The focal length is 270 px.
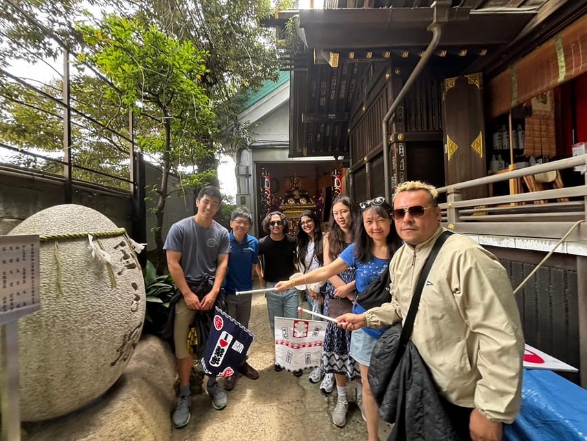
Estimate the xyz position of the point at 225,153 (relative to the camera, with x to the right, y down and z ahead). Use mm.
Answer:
(-2370, -2334, 9258)

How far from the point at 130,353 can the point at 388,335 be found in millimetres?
2057

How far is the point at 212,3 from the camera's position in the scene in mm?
6730

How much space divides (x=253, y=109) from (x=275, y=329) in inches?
356

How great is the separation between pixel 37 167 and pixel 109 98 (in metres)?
1.36

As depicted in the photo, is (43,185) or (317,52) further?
(317,52)

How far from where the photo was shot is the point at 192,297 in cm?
276

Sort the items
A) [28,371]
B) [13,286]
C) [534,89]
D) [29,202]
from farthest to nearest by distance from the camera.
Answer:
[534,89] > [29,202] > [28,371] > [13,286]

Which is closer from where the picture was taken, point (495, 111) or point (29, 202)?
point (29, 202)

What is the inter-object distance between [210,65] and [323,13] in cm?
479

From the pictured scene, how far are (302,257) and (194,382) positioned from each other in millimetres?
1993

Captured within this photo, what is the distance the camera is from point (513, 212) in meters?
3.39

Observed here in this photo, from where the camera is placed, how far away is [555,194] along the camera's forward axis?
2291 millimetres

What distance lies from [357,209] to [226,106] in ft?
22.5

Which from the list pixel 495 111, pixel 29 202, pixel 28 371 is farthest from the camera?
pixel 495 111

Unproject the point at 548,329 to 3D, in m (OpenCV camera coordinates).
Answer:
(2.30, 0.98, 2.40)

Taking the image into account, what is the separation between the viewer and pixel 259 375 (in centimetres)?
345

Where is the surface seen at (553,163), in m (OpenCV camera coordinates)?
(2.13, -0.47, 2.18)

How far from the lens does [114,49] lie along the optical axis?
301 centimetres

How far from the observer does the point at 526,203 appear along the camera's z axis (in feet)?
14.4

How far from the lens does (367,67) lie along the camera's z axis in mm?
6000

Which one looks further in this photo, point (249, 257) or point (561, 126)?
point (561, 126)

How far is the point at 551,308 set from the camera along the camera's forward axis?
93.4 inches
